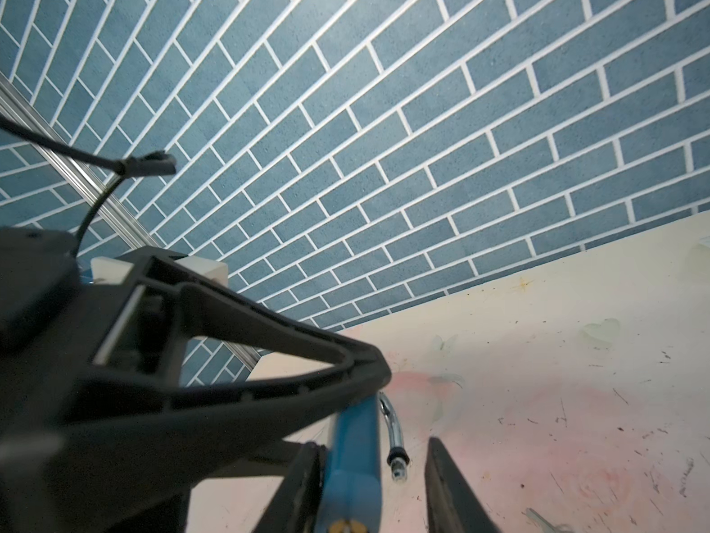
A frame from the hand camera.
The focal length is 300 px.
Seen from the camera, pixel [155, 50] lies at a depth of 494 millimetres.
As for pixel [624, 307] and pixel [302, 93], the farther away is pixel [302, 93].
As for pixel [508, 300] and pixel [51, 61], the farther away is pixel [51, 61].
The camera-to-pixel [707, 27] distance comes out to 304 millimetres.
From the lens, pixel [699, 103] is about 331 millimetres away.
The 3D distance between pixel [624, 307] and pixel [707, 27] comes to 277 millimetres.
